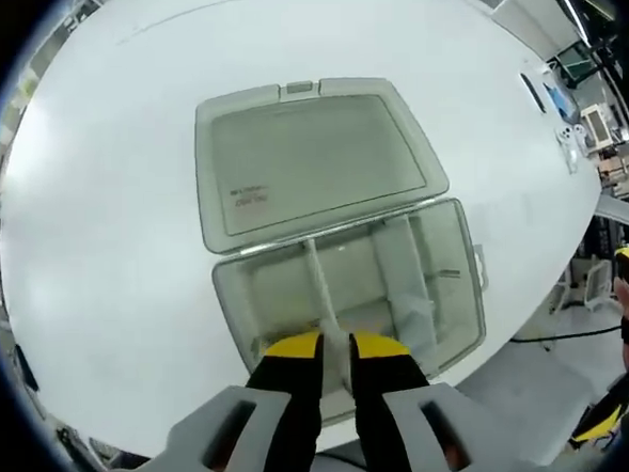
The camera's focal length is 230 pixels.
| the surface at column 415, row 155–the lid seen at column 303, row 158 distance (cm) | 8.6 |
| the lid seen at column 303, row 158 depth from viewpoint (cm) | 14.9 |
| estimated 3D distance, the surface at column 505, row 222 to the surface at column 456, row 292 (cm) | 13.6 |
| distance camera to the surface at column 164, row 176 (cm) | 15.0 |
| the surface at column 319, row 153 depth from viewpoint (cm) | 15.2 |
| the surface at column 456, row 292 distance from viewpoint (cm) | 14.8 |
